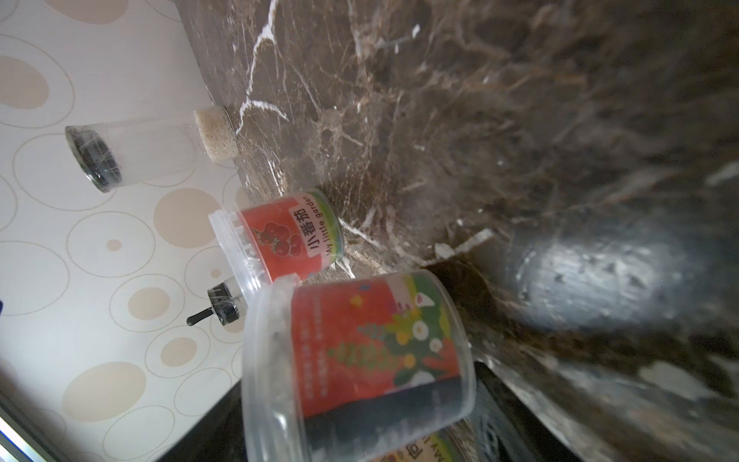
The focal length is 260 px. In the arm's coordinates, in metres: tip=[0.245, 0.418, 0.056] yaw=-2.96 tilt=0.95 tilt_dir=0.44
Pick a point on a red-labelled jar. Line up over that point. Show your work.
Red-labelled jar: at (360, 359)
Spot straight below the gripper: (447, 313)
Error right in the picture: about 0.004 m
Error up in the picture: about 0.026 m (measured parallel to the ground, though from here the point appears below the landing spot)
Picture right, in the arm's axes = (cos(yaw), sin(yaw)) = (cos(-2.96), sin(-2.96)) = (-0.984, -0.181)
Picture up, in the arm's axes = (-sin(yaw), cos(yaw)) = (0.181, -0.984)
Move = error right * picture right + error up * picture up = 0.004 * (-0.984, -0.181) + 0.026 * (0.181, -0.984) = (0.001, -0.026) m
New position = tip + move = (0.245, 0.418) + (0.001, -0.026) = (0.246, 0.392) m
Distance to move = sqrt(0.001^2 + (-0.026)^2) = 0.026 m
Lined up before the move (within 0.02 m)? 0.026 >= 0.02, so no
